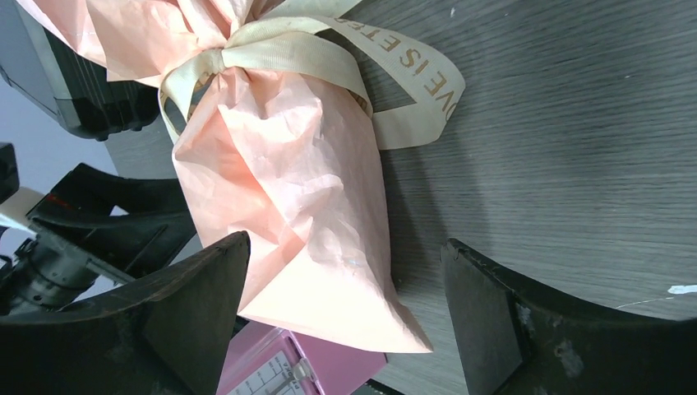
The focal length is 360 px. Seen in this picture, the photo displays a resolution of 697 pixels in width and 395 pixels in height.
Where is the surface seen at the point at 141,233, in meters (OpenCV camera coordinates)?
(-0.175, 0.029, 0.295)

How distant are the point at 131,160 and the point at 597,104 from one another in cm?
66.9

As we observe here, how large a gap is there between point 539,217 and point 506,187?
0.022 m

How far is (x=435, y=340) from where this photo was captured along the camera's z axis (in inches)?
10.63

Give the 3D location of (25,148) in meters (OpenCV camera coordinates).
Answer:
(-0.606, -0.094, 0.655)

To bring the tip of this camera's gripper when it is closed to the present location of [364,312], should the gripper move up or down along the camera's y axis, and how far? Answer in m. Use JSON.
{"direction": "down", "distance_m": 0.046}

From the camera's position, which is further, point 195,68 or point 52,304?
point 52,304

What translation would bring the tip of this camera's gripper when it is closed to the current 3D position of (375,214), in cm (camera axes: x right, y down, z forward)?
(1.7, -0.8, 5.6)

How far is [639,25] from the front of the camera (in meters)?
0.132

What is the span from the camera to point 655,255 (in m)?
0.155

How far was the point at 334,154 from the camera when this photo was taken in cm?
18.8

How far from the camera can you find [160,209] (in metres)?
0.363

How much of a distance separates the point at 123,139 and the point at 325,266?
0.571 metres

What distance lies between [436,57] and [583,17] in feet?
0.194

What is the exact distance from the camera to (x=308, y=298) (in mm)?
207

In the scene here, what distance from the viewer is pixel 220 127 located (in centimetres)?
22.5

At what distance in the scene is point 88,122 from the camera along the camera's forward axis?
0.375 meters

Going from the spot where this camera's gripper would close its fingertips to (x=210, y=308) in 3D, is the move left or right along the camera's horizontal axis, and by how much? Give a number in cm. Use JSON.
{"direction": "left", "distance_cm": 3.9}

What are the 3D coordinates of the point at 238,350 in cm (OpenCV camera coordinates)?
(-8.8, 11.9, 27.8)

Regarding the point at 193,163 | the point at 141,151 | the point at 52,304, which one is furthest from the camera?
the point at 141,151

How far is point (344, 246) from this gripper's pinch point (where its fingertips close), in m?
0.036

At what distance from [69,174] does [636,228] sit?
0.420m

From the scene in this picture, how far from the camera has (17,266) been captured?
29.3 cm

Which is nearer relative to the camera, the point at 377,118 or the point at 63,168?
the point at 377,118

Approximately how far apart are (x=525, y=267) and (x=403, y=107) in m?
0.116

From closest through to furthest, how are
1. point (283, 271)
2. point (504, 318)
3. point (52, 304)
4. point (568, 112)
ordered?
1. point (504, 318)
2. point (568, 112)
3. point (283, 271)
4. point (52, 304)

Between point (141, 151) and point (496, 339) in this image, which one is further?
point (141, 151)
